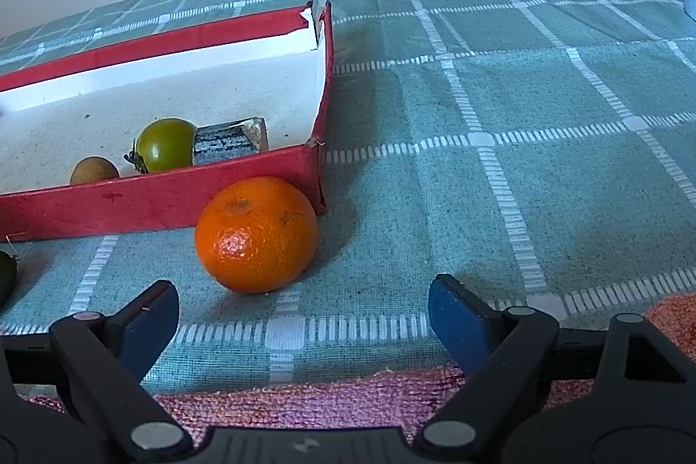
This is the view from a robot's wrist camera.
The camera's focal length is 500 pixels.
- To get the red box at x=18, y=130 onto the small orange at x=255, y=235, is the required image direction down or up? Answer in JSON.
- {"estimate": "down"}
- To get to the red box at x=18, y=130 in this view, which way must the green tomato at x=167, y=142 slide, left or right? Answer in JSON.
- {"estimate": "left"}
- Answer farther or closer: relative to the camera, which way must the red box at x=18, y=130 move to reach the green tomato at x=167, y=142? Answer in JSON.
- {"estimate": "closer"}
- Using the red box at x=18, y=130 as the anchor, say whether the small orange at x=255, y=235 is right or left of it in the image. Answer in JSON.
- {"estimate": "right"}
